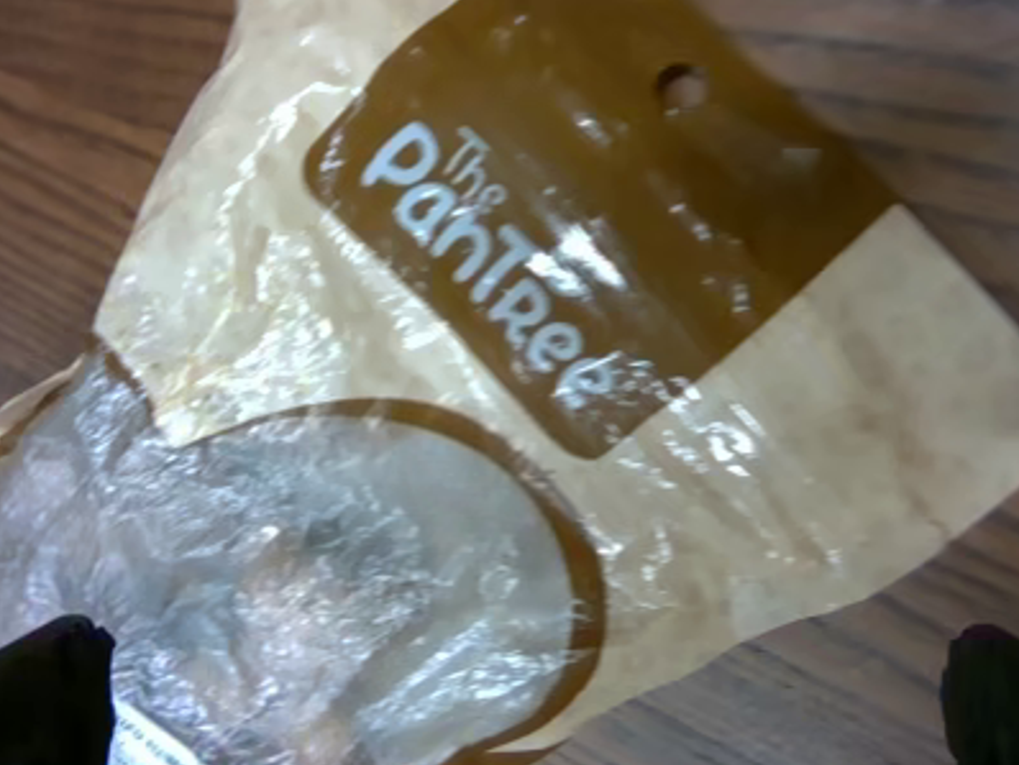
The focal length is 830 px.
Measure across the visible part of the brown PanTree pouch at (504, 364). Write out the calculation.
True span: about 16.5 cm
Edges: (168, 731), (765, 80)
Span in pixels = sqrt((765 - 168)^2 + (731 - 80)^2) = 883 px
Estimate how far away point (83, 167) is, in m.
0.20
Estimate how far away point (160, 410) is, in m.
0.14
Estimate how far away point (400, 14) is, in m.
0.13
